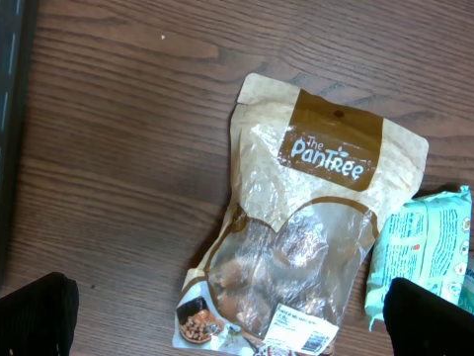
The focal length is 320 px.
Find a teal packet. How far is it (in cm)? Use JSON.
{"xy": [422, 242], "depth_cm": 25.4}
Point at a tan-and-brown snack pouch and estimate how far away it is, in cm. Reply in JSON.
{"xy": [328, 164], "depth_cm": 23.3}
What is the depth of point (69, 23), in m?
0.241
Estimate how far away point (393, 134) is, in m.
0.243
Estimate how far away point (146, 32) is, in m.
0.245
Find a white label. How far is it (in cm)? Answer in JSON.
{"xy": [299, 332], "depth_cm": 24.8}
